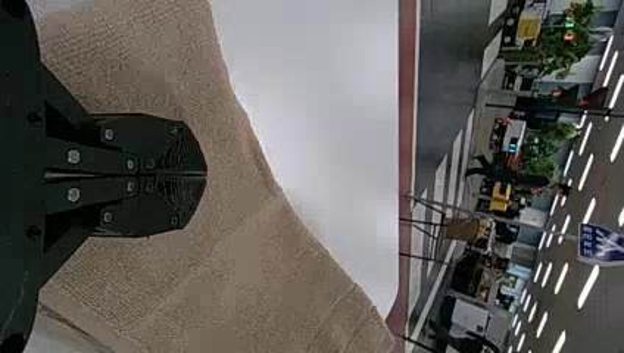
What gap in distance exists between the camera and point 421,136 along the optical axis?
142.74 inches

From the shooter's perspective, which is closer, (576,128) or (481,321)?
(481,321)

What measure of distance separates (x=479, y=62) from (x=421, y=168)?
2.950m

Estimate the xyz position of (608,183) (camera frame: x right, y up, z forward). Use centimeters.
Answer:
(638.1, -17.0, 679.5)

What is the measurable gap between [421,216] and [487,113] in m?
4.325

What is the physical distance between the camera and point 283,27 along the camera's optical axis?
0.911 ft

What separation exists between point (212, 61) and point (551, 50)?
31.956 ft

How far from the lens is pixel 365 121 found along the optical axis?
1.474ft

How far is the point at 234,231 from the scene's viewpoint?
28.4cm

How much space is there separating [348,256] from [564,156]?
11.241 m

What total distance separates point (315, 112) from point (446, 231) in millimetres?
3463

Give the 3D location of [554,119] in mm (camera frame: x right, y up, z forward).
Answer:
(6980, 1600, 9102)

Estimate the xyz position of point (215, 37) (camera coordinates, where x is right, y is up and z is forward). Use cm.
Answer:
(-6.9, 9.8, 22.5)

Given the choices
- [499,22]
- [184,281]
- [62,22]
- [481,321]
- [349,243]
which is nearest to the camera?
[62,22]

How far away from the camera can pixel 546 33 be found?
766.3 centimetres

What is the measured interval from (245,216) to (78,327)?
139mm

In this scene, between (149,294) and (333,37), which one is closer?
(149,294)

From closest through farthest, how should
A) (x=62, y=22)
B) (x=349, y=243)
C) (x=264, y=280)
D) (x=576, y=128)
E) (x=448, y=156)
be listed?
(x=62, y=22) < (x=264, y=280) < (x=349, y=243) < (x=448, y=156) < (x=576, y=128)

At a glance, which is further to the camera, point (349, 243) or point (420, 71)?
point (420, 71)

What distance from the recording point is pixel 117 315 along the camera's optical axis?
0.681 feet

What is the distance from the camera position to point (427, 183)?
166.32 inches

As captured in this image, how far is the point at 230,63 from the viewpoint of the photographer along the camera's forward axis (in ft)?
0.786

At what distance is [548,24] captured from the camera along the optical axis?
25.821 ft
